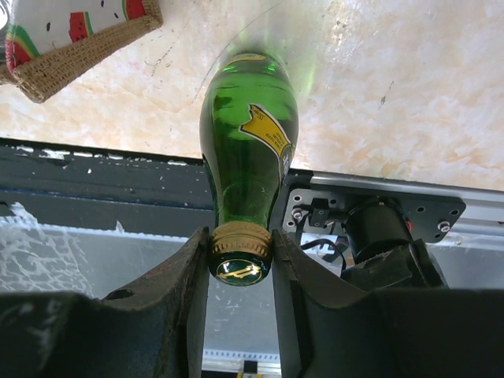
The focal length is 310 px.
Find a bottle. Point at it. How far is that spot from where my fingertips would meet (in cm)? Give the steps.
Where the fingertips would meet: at (244, 233), depth ~ 14.9 cm
Bottle: at (249, 112), depth ~ 16.8 cm
Ahead = object depth - fingertip depth = 16.8 - 14.9 = 1.9 cm
Right of the fingertips ~ 0.2 cm
Down from the fingertips ~ -6.3 cm
Straight-line distance = sqrt(ahead**2 + right**2 + down**2) = sqrt(1.9**2 + 0.2**2 + (-6.3)**2) = 6.6 cm
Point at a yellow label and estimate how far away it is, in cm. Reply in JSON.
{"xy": [263, 126], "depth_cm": 16.5}
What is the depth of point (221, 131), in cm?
16.7
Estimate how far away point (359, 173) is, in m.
0.33
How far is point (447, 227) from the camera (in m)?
0.36
